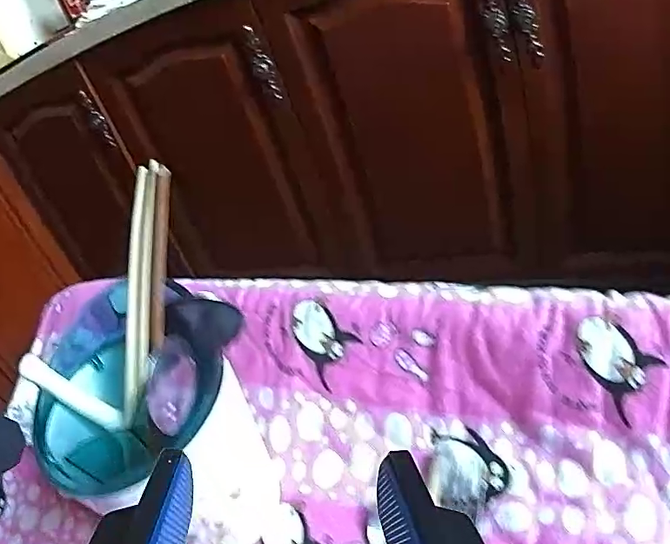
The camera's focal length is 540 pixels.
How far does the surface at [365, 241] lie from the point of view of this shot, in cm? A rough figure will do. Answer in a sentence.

Seen from the camera, the surface at [365, 241] lies at a depth of 109cm.

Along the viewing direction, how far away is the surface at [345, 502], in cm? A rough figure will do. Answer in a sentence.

Along the camera's viewing axis, the surface at [345, 502] is 30cm out.

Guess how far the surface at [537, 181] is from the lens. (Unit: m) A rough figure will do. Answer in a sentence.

Looking through the camera, the surface at [537, 181] is about 0.90m away.

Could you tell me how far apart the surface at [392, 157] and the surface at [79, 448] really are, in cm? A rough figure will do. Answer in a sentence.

Taking depth into account, the surface at [392, 157] and the surface at [79, 448] are 79cm apart.

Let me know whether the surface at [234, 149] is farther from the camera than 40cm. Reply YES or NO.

YES

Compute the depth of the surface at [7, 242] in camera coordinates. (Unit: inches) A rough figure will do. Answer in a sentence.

Seen from the camera, the surface at [7, 242] lies at a depth of 46in.

